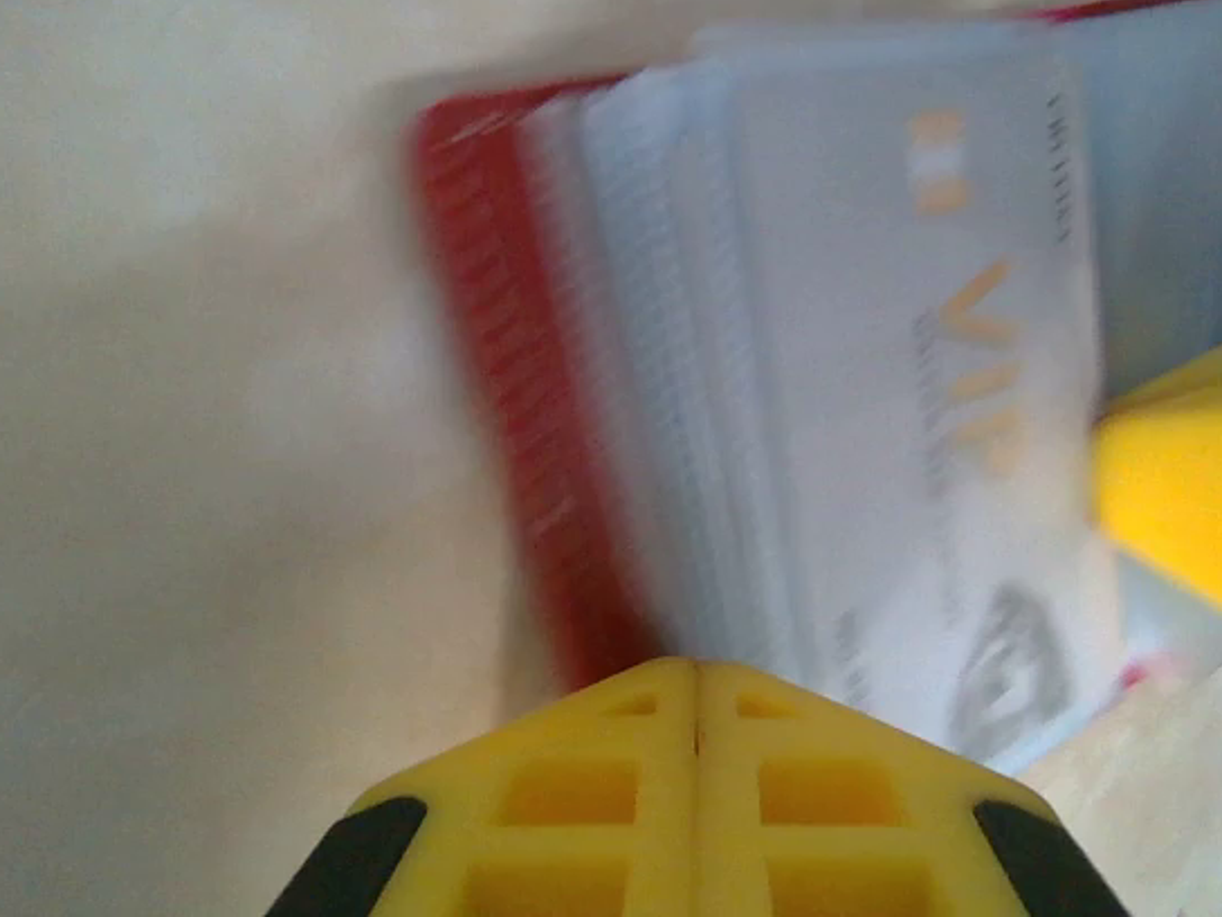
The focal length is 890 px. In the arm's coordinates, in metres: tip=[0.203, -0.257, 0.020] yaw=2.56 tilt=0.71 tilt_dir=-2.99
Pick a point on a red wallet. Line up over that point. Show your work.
Red wallet: at (493, 336)
Where the gripper would land: (659, 685)
Error right in the image ≈ -0.021 m
Error up in the image ≈ 0.039 m
Image right, in the arm's axes = (cos(yaw), sin(yaw)) = (cos(2.56), sin(2.56)) = (-0.836, 0.549)
Image up, in the arm's axes = (-sin(yaw), cos(yaw)) = (-0.549, -0.836)
Move = error right · image right + error up · image up = -0.021 · (-0.836, 0.549) + 0.039 · (-0.549, -0.836) = (-0.004, -0.044) m
New position = tip + move = (0.203, -0.257) + (-0.004, -0.044) = (0.199, -0.301) m
Distance to move = √((-0.004)² + (-0.044)²) = 0.044 m
Lined up before the move (within 0.02 m)? 0.044 ≥ 0.02, so no
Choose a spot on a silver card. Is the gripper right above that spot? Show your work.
Silver card: at (931, 423)
Where the gripper would land: (659, 685)
Error right in the image ≈ 0.028 m
Error up in the image ≈ 0.030 m
Image right, in the arm's axes = (cos(yaw), sin(yaw)) = (cos(2.56), sin(2.56)) = (-0.836, 0.549)
Image up, in the arm's axes = (-sin(yaw), cos(yaw)) = (-0.549, -0.836)
Move = error right · image right + error up · image up = 0.028 · (-0.836, 0.549) + 0.030 · (-0.549, -0.836) = (-0.040, -0.010) m
New position = tip + move = (0.203, -0.257) + (-0.040, -0.010) = (0.163, -0.267) m
Distance to move = √((-0.040)² + (-0.010)²) = 0.041 m
Lined up (within 0.02 m)? 0.041 ≥ 0.02, so no
